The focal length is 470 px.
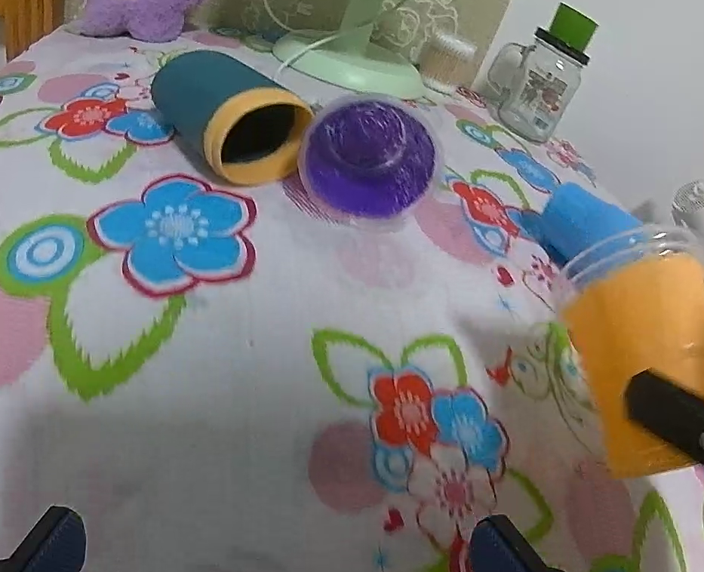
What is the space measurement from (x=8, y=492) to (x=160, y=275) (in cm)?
11.4

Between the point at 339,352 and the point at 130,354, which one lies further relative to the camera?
the point at 339,352

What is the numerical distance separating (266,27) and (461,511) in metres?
0.590

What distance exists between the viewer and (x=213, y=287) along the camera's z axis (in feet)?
0.657

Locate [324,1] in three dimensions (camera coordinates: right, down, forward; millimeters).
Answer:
(-18, -376, 526)

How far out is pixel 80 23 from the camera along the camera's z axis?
0.413 metres

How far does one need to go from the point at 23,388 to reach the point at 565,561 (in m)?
0.234

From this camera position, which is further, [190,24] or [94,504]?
[190,24]

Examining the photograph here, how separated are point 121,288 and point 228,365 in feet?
0.199

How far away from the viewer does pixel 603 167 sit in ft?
2.462

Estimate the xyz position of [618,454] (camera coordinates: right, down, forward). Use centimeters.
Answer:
(9.8, 5.3, 13.8)

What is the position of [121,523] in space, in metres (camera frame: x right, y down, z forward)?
(-0.071, 0.073, 0.118)

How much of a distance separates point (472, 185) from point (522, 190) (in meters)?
0.072

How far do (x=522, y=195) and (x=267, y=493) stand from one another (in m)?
0.352

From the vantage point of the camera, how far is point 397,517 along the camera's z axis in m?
0.152

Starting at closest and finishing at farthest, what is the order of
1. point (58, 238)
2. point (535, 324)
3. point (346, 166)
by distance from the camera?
1. point (58, 238)
2. point (535, 324)
3. point (346, 166)

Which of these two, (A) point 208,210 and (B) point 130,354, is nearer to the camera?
(B) point 130,354

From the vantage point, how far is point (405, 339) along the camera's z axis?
21.7 centimetres

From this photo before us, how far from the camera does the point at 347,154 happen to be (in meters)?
0.317

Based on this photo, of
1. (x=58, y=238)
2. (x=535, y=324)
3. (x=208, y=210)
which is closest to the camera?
(x=58, y=238)

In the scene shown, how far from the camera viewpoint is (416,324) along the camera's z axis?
22.6cm

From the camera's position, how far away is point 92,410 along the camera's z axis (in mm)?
141

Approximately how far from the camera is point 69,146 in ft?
0.815
